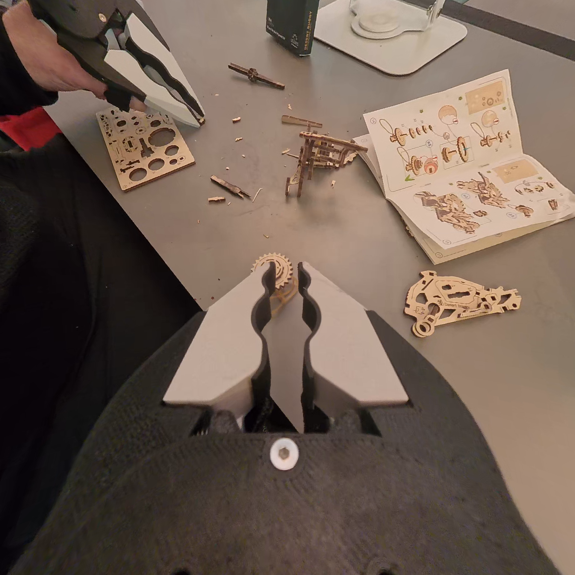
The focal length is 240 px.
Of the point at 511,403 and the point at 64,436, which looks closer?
the point at 511,403

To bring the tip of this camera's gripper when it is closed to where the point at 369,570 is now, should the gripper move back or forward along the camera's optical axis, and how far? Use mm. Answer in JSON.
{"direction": "back", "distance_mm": 116}

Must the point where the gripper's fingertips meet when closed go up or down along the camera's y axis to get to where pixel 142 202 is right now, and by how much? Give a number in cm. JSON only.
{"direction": "up", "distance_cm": 8.1}

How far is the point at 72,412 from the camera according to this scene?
0.686 ft

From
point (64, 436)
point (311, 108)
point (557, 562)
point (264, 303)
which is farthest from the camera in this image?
point (311, 108)

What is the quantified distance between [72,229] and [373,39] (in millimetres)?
497

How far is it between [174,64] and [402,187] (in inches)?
11.81

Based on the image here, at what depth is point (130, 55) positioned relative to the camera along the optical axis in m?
0.254

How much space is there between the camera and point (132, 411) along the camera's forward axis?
6.0 cm

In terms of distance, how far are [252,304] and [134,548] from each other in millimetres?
69

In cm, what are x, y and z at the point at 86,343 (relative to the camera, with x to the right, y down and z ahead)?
(-19.1, 5.4, 22.9)

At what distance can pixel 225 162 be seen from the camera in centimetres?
29.1

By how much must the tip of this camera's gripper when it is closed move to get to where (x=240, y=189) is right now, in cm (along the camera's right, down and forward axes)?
(-5.3, -9.4, 11.5)

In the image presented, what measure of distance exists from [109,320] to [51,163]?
24.8 cm

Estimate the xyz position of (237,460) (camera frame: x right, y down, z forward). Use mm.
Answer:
(-10, 35, 48)

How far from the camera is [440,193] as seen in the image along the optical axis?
244 millimetres

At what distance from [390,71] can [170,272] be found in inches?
15.67

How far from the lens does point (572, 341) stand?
190 mm

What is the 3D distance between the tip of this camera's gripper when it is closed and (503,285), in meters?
0.197

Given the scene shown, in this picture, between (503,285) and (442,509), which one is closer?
(442,509)

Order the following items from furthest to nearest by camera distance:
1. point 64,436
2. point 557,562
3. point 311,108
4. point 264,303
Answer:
point 311,108 → point 64,436 → point 557,562 → point 264,303

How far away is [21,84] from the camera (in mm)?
256

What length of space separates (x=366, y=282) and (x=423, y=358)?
0.492ft

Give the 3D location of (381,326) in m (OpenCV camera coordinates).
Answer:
(0.034, 0.014, 0.087)

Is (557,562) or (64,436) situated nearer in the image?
(557,562)

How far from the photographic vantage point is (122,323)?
242 mm

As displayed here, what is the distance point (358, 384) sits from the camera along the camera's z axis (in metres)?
0.068
